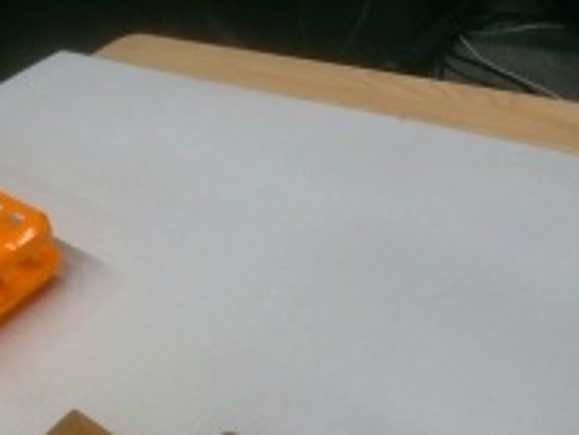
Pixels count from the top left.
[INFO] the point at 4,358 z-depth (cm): 34.9
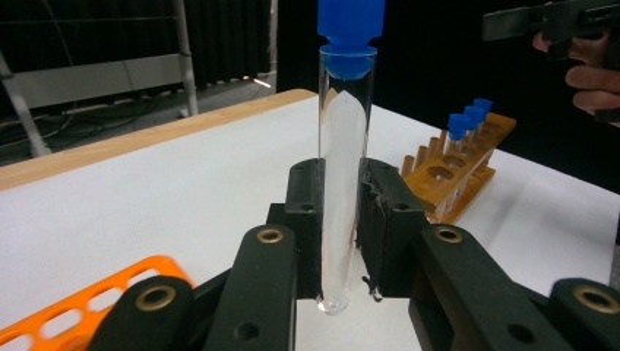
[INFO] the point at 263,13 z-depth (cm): 244.3
